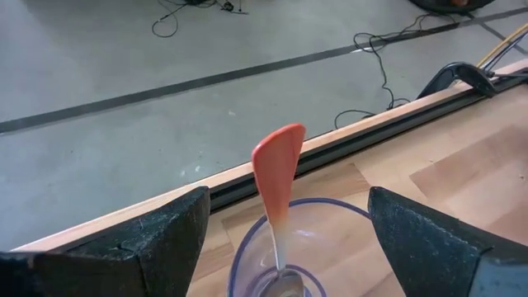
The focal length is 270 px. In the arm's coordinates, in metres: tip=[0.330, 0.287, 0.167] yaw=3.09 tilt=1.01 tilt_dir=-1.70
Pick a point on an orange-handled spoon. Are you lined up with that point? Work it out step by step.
Orange-handled spoon: at (276, 178)
Spot straight below the gripper: (290, 200)
Error right in the image ≈ -0.007 m
Error up in the image ≈ 0.003 m
Image right, in the arm's axes = (cos(yaw), sin(yaw)) = (cos(3.09), sin(3.09)) = (-0.999, 0.052)
Image up, in the arm's axes = (-sin(yaw), cos(yaw)) = (-0.052, -0.999)
Move = error right * image right + error up * image up = -0.007 * (-0.999, 0.052) + 0.003 * (-0.052, -0.999) = (0.007, -0.003) m
Goal = tip + move = (0.330, 0.287) + (0.007, -0.003) = (0.337, 0.284) m
Distance to move = sqrt(0.007^2 + (-0.003)^2) = 0.008 m
Lined up (within 0.02 m)? 0.008 < 0.02, so yes
